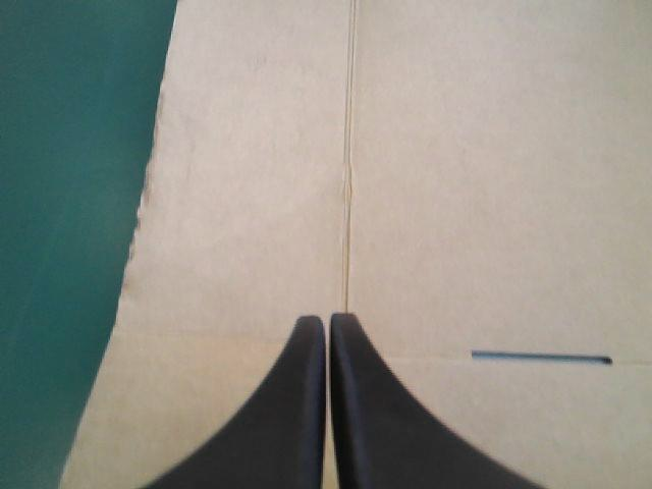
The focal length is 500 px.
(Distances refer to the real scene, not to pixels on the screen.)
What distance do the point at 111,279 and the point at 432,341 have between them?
15.5 centimetres

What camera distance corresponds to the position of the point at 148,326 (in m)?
0.236

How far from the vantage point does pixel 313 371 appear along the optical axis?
9.0cm

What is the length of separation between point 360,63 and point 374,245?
0.373ft

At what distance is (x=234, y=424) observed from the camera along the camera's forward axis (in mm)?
74

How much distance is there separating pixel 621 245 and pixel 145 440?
0.758 ft

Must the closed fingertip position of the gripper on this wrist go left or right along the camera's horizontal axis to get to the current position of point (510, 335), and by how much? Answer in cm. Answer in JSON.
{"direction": "right", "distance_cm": 8.2}

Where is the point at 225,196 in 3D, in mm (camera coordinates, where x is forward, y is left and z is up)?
(261, 50, 12)

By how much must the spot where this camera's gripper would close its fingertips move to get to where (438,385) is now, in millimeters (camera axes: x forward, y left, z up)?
(96, -48, -40)

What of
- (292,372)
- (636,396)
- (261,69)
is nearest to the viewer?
(292,372)

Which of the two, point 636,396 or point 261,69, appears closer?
point 636,396

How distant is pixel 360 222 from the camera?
0.249 meters

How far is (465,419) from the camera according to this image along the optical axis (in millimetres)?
210

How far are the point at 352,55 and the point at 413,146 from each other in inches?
2.80

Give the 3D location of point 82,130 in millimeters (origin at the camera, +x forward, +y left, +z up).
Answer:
(284, 134, 50)

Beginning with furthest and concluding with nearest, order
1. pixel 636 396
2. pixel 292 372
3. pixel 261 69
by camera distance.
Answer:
1. pixel 261 69
2. pixel 636 396
3. pixel 292 372

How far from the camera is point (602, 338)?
22.2 cm

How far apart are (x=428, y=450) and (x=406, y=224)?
0.613ft

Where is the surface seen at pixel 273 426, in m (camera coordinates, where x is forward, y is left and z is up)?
(0.073, 0.007, -0.030)

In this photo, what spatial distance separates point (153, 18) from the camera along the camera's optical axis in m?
0.317

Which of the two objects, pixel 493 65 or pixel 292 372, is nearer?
pixel 292 372

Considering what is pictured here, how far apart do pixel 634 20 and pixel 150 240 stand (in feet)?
0.970

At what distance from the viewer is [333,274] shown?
0.240 m

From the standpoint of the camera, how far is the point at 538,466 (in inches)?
7.95

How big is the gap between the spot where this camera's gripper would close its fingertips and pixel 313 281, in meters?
0.119

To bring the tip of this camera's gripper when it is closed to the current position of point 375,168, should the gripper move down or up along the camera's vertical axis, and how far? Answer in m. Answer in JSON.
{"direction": "up", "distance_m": 0.058}
